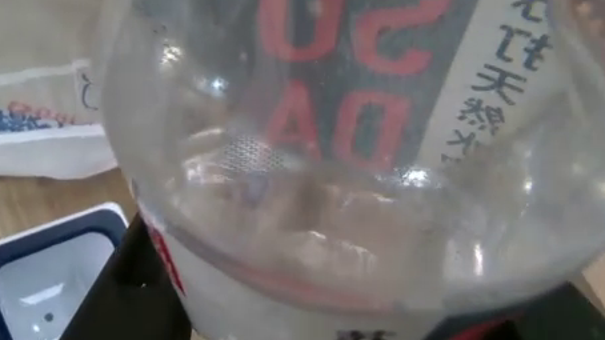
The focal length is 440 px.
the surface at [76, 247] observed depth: 25 cm.
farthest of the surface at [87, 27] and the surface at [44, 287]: The surface at [87, 27].
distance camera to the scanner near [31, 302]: 22 cm.
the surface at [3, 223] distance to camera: 28 cm.
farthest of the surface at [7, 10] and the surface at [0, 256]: The surface at [7, 10].
